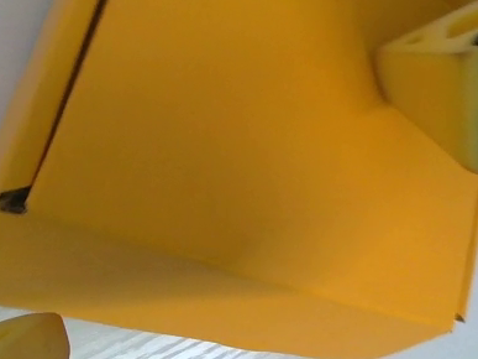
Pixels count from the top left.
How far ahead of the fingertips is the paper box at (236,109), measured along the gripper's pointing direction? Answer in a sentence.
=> Along where the gripper points, the separation between its tips and the paper box at (236,109) is 4.0cm.
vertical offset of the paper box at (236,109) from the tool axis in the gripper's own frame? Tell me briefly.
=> Move 3.2cm up.
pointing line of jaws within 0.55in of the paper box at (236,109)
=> No
